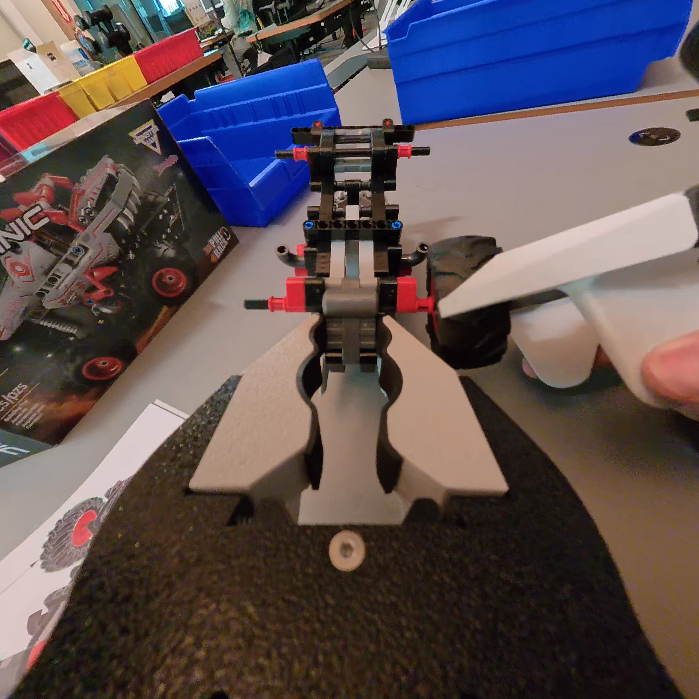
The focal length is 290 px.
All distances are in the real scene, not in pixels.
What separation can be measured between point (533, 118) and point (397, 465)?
0.46 metres

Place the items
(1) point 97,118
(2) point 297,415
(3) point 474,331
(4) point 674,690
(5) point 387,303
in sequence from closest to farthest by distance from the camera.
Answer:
(4) point 674,690, (2) point 297,415, (3) point 474,331, (5) point 387,303, (1) point 97,118

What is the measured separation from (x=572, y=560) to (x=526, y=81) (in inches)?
19.21

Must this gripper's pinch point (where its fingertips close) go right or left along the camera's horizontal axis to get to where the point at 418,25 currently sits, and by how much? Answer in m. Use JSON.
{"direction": "right", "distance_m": 0.078}

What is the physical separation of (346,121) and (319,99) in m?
0.14

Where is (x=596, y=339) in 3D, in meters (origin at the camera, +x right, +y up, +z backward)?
(0.117, 0.005, -0.139)

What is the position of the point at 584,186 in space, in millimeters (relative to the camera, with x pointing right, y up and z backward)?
(203, 140, -253)

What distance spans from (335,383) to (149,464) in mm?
139

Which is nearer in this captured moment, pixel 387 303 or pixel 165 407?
pixel 387 303

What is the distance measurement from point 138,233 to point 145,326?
0.08 m

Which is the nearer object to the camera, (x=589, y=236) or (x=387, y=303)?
(x=589, y=236)

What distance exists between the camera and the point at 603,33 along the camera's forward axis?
0.29 metres

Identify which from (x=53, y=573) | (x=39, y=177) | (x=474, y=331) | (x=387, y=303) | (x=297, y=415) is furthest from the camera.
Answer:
(x=39, y=177)

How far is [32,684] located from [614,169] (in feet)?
1.33

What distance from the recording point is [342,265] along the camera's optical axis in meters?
0.16

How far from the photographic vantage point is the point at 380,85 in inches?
23.11

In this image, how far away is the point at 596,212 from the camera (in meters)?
0.23

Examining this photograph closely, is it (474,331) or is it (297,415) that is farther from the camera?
(474,331)

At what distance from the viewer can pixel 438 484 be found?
0.211ft

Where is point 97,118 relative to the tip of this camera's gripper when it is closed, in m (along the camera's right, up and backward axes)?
(-0.216, 0.184, -0.099)

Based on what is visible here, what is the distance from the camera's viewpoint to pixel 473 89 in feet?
1.21

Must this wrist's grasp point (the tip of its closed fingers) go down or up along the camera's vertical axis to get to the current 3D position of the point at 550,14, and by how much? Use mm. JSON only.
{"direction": "up", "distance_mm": 321}

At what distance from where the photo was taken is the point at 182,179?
0.28 metres

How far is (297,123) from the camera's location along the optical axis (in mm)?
431

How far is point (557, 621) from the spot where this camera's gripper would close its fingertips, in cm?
12.6

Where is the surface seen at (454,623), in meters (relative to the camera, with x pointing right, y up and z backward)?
(0.015, -0.040, -0.042)

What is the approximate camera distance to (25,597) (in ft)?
0.52
